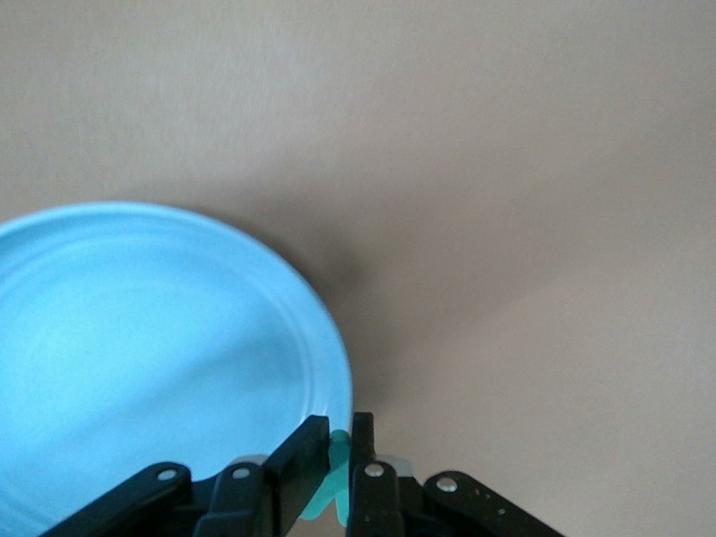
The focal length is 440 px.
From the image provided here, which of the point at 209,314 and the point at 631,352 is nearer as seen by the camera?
the point at 209,314

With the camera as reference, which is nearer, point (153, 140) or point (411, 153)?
point (153, 140)

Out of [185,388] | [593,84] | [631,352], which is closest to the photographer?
[185,388]

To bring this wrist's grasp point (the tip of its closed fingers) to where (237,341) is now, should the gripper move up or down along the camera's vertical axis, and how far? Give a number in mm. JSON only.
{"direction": "up", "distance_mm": 28}

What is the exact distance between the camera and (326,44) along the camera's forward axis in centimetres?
20.3

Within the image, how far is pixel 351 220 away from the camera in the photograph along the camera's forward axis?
22.4 centimetres

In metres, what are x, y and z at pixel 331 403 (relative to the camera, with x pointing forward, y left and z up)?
(0.224, 0.015, -0.067)

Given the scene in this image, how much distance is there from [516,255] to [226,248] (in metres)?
0.16

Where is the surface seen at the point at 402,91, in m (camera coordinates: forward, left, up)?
(0.215, -0.020, 0.091)

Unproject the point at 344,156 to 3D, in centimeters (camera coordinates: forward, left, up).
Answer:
(21.6, 0.9, 5.9)

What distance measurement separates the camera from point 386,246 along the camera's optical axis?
0.23 meters

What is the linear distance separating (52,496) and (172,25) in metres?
0.23

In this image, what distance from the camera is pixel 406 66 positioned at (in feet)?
0.70

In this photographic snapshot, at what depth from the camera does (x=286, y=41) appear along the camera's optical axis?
0.652ft

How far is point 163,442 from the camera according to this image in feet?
0.72

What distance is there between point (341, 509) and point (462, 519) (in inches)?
3.00

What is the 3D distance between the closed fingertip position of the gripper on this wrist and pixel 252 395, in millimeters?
76

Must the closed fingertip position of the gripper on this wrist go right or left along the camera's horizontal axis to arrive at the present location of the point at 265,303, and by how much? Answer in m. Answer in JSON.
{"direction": "left", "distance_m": 0.037}

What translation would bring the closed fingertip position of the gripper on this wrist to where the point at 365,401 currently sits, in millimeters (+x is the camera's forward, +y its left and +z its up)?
(86, -13, -11)

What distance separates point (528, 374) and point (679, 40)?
210mm

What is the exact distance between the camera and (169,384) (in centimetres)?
21.4

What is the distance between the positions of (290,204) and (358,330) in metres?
0.08

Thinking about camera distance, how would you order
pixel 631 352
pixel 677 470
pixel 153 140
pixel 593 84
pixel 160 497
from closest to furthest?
pixel 160 497 < pixel 153 140 < pixel 593 84 < pixel 631 352 < pixel 677 470

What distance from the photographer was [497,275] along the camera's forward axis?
250mm

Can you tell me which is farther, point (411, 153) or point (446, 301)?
point (446, 301)

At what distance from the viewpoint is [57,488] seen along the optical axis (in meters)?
0.21

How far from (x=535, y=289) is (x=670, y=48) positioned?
15.4cm
